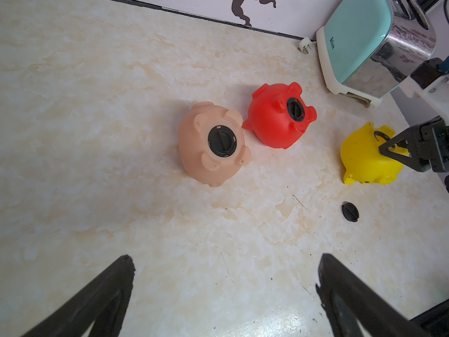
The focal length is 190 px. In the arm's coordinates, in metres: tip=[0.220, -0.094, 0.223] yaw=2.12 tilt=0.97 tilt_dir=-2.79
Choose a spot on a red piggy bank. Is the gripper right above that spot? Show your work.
Red piggy bank: pixel (280, 115)
Going straight down, the gripper lands at: (183, 264)
Error right in the image ≈ 0.133 m
Error up in the image ≈ 0.212 m
Image right, in the arm's axes = (cos(yaw), sin(yaw)) = (cos(2.12), sin(2.12)) = (-0.522, 0.853)
Image up, in the arm's axes = (-sin(yaw), cos(yaw)) = (-0.853, -0.522)
Move = error right × image right + error up × image up = 0.133 × (-0.522, 0.853) + 0.212 × (-0.853, -0.522) = (-0.250, 0.003) m
Target = tip + move = (0.220, -0.094) + (-0.250, 0.003) = (-0.030, -0.091) m
Distance to move = √((-0.250)² + 0.003²) = 0.250 m
Lined up (within 0.02 m)? 0.250 ≥ 0.02, so no
